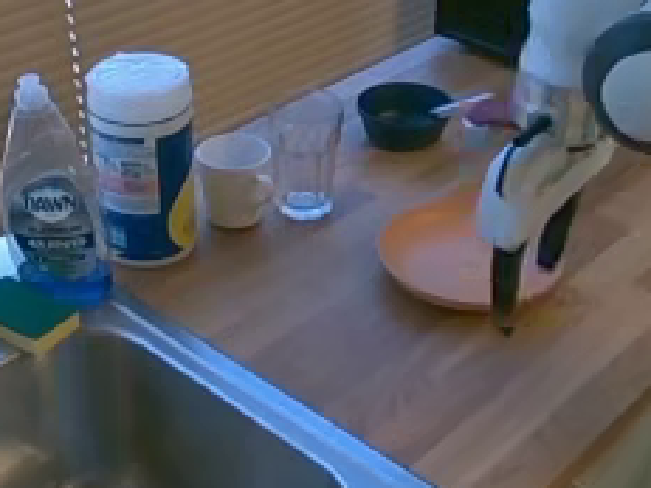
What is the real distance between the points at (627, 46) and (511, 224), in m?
0.189
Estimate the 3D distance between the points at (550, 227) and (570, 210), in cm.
2.9
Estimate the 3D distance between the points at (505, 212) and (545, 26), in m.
0.147
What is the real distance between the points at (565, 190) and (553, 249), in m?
0.103
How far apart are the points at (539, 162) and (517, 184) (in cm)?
2.7
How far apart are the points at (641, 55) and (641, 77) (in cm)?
1.5
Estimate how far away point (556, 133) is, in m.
0.900
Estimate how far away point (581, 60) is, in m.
0.866
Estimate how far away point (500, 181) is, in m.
0.878
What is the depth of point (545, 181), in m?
0.920
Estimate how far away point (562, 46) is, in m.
0.866
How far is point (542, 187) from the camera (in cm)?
91.3
